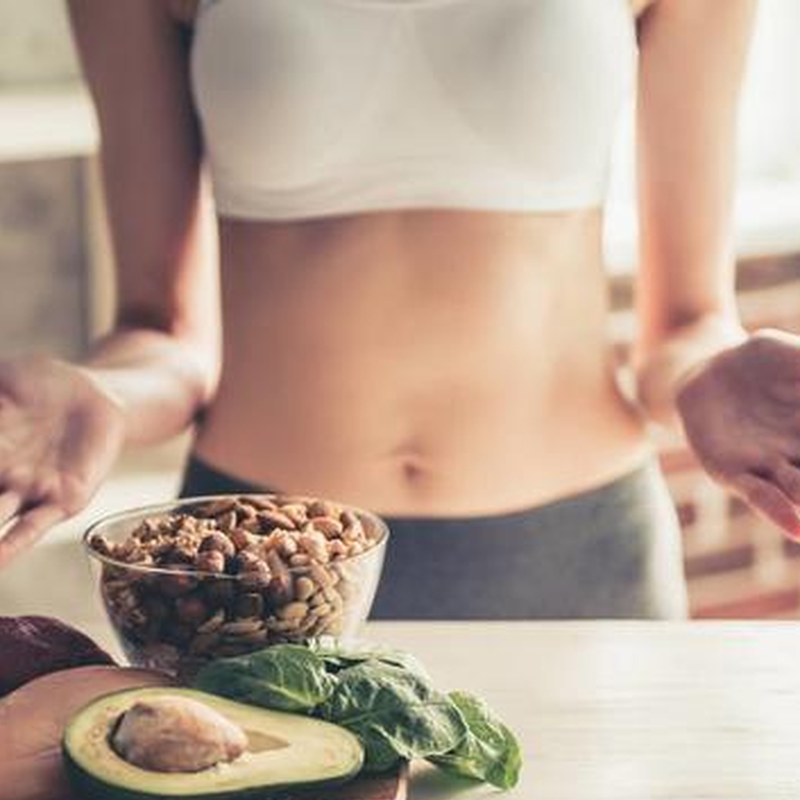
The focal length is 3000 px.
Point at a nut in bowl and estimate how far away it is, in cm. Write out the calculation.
Position in the image: (234, 574)
Edge pixels: (98, 588), (384, 558)
Span in pixels = sqrt((384 - 98)**2 + (588 - 558)**2) = 288 px
Real span ~ 11.7 cm
Depth = focal length * real span / span in pixels = 3000 * 11.7 / 288 = 121.9 cm
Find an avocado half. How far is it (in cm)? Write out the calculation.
Position in the image: (211, 785)
Edge pixels: (66, 767), (363, 755)
Span in pixels = sqrt((363 - 66)**2 + (767 - 755)**2) = 297 px
Real span ~ 11.3 cm
Depth = focal length * real span / span in pixels = 3000 * 11.3 / 297 = 114.1 cm
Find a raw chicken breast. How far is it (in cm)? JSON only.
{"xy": [7, 753], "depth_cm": 115.4}
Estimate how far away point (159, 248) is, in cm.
159.7
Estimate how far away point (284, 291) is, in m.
1.567
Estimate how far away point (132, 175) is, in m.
1.580
